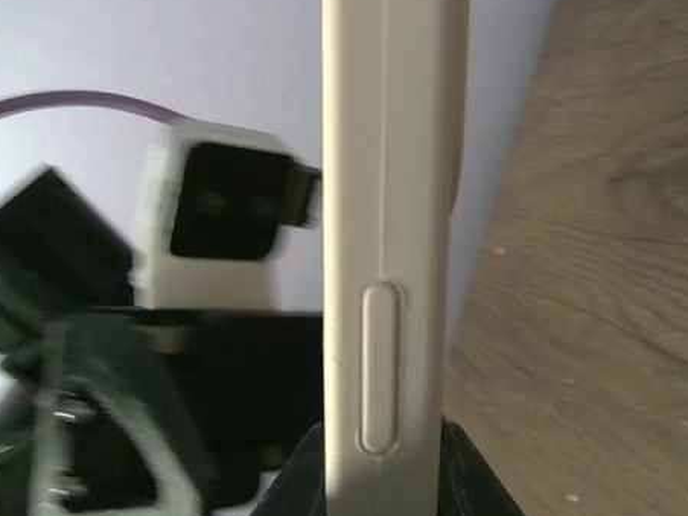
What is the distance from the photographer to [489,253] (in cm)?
61.0

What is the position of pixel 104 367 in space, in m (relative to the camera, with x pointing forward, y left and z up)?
(0.156, 0.061, -0.028)

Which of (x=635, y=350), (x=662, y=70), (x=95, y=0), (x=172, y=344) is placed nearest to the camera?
(x=172, y=344)

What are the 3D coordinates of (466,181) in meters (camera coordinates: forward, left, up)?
(0.689, -0.144, 0.089)

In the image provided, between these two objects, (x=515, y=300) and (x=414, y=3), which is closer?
(x=414, y=3)

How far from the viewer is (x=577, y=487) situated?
38.3 centimetres

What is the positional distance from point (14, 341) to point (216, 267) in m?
0.11

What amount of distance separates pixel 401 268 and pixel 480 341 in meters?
0.55

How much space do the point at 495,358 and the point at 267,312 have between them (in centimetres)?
37.9

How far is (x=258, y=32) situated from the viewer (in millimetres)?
631

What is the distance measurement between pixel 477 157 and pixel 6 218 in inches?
21.31

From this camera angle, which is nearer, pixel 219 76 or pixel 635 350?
pixel 635 350

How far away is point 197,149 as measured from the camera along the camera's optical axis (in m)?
0.19

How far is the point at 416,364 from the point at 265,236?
0.16 m

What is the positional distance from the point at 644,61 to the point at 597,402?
250 mm

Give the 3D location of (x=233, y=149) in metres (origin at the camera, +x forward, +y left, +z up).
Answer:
(0.199, 0.036, 0.036)

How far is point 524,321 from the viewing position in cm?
50.6

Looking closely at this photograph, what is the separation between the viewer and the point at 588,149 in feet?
1.54

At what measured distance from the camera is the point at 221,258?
0.21 metres

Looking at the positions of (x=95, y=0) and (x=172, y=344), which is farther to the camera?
(x=95, y=0)

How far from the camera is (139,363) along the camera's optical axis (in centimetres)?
15.6

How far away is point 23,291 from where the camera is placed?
246 mm

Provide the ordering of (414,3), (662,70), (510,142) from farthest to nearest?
(510,142) > (662,70) > (414,3)
